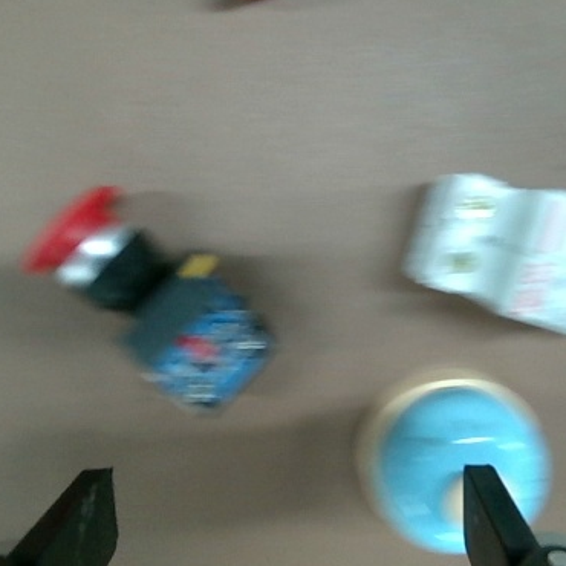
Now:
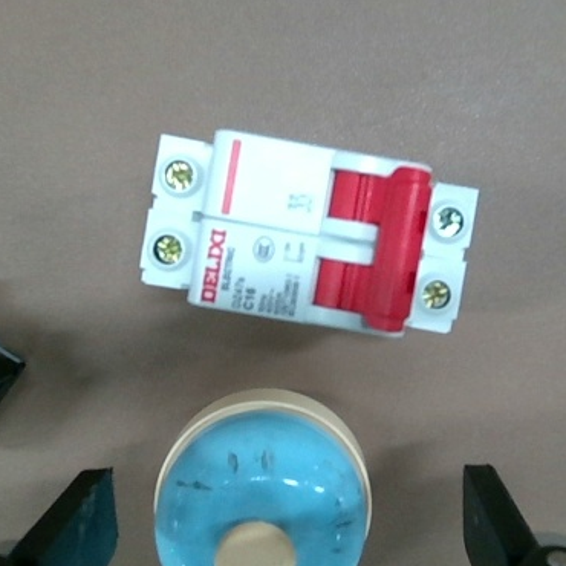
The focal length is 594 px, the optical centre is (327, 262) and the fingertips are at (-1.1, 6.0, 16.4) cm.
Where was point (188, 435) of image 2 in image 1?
[405, 399]
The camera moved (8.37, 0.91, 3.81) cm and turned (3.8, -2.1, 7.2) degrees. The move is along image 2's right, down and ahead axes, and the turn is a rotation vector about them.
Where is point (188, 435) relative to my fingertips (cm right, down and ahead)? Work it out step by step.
Same point in image 1: (405, 399)
Lens distortion: small
Without the rotation = (405, 399) rotated by (-3.8, 2.1, -7.2) degrees = (448, 429)
Disparity in x = 448 - 188 = 260 px
Pixels from centre = 448 - 327 = 121 px
Depth = (focal length * move right - pixels from centre * move ahead) / disparity = (594 * 8.37 - 121 * 3.81) / 260 = (4971.78 - 461.01) / 260 = 4510.77 / 260 = 17.3 cm
Right of the camera = (x - centre x) * depth / focal length = (188 - 327) * 17.3 / 594 = -4.0 cm
Down from the camera = (y - centre y) * depth / focal length = (435 - 262) * 17.3 / 594 = 5.0 cm
From the fingertips = (right, down, depth) - fingertips = (-4.0, 5.0, 17.3) - (-1.1, 6.0, 16.4) = (-2.9, -1.0, 0.9) cm
If I closed now, would that point be between the fingertips? maybe
